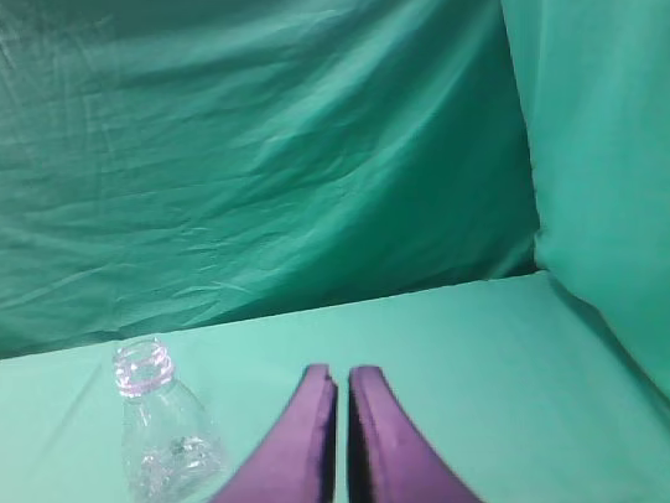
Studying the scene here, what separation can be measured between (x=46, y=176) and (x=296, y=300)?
0.340m

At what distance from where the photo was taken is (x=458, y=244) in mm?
757

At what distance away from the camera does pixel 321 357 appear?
658mm

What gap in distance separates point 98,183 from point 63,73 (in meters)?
0.132

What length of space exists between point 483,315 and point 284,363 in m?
0.222

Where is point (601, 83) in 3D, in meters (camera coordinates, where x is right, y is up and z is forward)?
(0.202, 0.127, 0.456)

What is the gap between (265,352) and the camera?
694 mm

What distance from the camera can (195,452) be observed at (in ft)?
1.189

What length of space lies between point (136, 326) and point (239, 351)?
7.13 inches

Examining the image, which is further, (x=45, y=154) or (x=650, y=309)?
(x=45, y=154)

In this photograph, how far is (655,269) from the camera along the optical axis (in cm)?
43.0

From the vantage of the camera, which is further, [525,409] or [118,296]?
[118,296]

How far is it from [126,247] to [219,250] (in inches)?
4.60

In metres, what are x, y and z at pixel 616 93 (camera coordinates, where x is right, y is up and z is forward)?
(0.203, 0.114, 0.436)

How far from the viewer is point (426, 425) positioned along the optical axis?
0.522 metres

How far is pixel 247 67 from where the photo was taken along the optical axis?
0.680 meters

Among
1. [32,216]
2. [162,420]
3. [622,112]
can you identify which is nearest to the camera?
[162,420]

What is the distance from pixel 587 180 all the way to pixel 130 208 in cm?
52.6

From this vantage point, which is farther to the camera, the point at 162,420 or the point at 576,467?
the point at 576,467

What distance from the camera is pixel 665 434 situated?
0.452m

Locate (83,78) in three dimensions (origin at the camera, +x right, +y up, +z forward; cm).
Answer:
(-28.7, 19.7, 69.3)

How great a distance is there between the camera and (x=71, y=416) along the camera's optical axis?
2.153 ft

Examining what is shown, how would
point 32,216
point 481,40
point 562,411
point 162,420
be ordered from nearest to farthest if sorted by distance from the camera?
1. point 162,420
2. point 562,411
3. point 481,40
4. point 32,216
